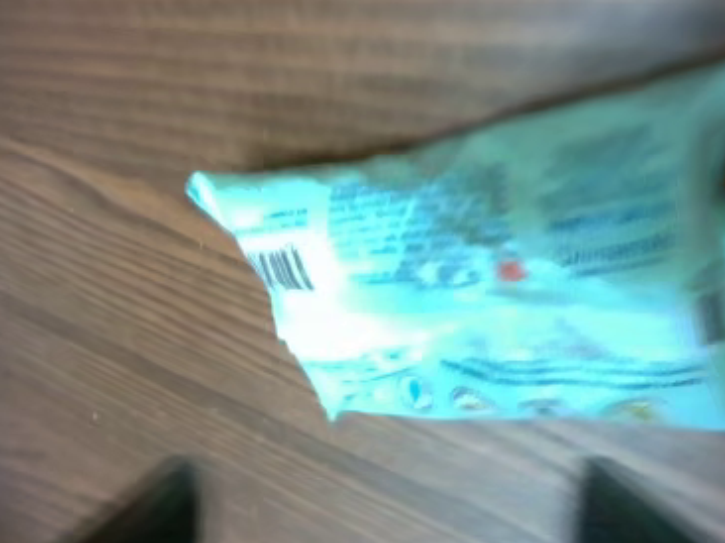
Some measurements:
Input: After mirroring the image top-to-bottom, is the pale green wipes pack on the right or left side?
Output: Right.
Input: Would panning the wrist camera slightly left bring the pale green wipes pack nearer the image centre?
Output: No.
